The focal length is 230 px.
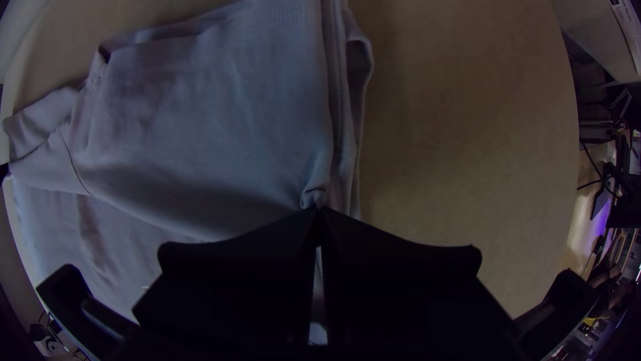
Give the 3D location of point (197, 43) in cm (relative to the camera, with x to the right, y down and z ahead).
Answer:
(-6.6, -6.0, 10.2)

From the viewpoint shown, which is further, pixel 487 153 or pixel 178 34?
pixel 487 153

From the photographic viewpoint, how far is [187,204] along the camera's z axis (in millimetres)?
107

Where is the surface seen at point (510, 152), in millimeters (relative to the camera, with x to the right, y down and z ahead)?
(143, 0, 128)

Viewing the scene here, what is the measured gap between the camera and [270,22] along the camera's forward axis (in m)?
0.098

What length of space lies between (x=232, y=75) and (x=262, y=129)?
0.104 feet

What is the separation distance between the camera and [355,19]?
0.382 feet

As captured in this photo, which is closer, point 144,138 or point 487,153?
point 144,138

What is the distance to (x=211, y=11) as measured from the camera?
0.105m

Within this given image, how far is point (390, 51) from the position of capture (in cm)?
12.0

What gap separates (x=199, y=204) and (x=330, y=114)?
0.268ft

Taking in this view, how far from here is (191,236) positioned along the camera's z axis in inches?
4.26

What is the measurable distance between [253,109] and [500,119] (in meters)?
0.163

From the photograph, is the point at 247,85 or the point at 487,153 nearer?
the point at 247,85

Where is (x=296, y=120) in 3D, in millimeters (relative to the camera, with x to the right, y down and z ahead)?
(-10, -14, 103)

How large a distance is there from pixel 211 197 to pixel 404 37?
5.59 inches

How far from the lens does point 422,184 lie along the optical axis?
12.6 cm

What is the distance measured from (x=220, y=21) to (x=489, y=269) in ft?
0.854

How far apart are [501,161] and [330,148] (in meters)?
0.130

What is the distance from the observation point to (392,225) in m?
0.126

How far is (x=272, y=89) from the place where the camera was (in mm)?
103
